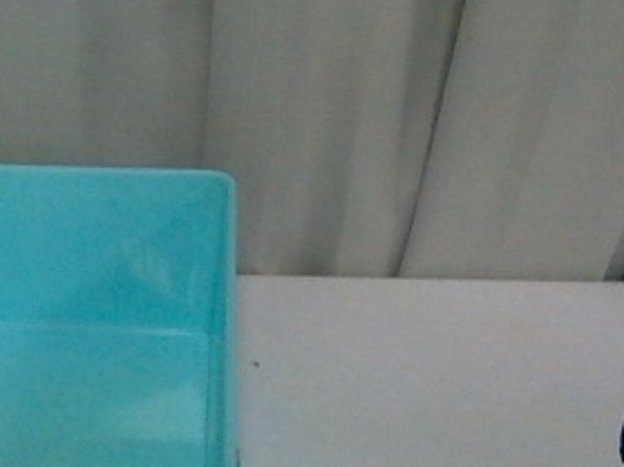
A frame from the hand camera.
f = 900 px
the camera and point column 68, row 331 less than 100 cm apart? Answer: yes
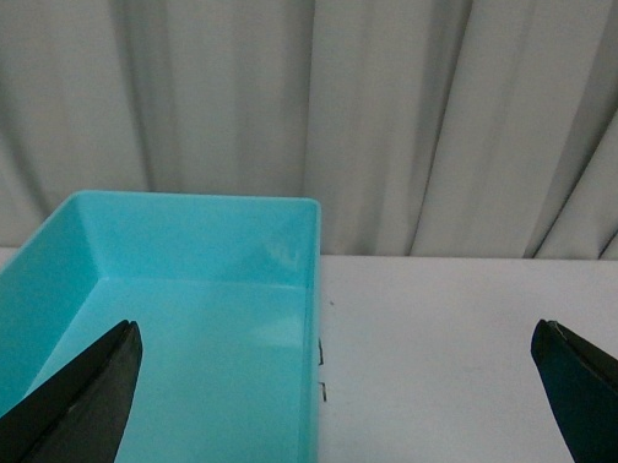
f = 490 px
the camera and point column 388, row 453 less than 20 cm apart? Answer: no
